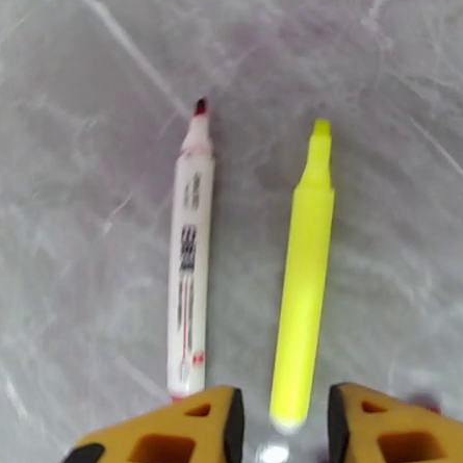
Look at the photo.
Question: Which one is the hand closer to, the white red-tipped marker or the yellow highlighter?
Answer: the yellow highlighter

